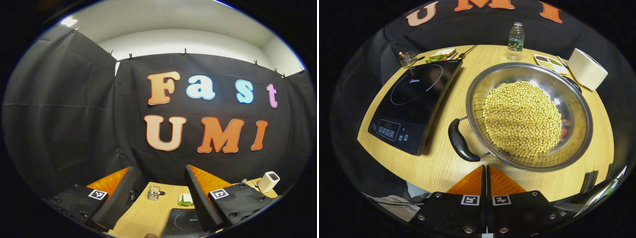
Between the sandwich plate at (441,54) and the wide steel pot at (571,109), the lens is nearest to the wide steel pot.
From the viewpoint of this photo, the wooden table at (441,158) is 20 centimeters away.
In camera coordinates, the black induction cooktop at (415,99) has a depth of 23 centimeters.
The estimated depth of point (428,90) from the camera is 24 centimeters.
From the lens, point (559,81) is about 19 centimeters away.
